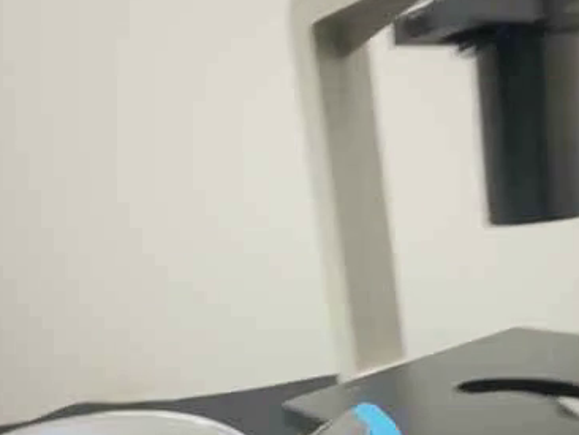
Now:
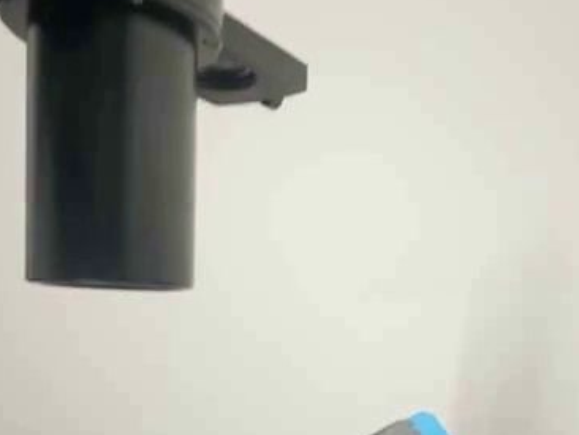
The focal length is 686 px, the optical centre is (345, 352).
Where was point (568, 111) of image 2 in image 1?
out of view
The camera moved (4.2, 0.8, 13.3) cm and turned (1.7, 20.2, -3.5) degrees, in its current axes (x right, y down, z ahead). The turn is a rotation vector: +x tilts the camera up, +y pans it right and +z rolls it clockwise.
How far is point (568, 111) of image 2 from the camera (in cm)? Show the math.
In image 1: out of view, so can't triangulate
Estimated depth ≈ 37.1 cm
